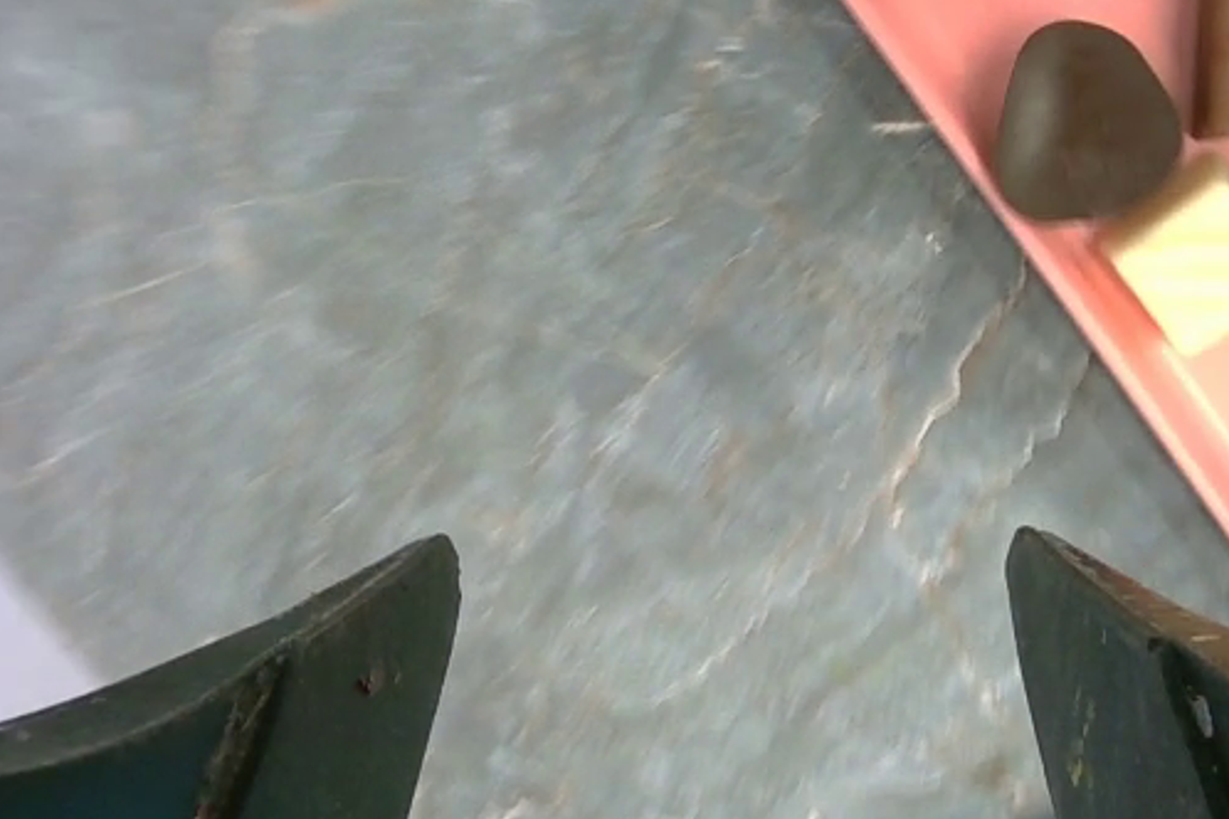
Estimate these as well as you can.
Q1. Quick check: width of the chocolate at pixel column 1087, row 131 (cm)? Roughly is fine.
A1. About 3 centimeters.

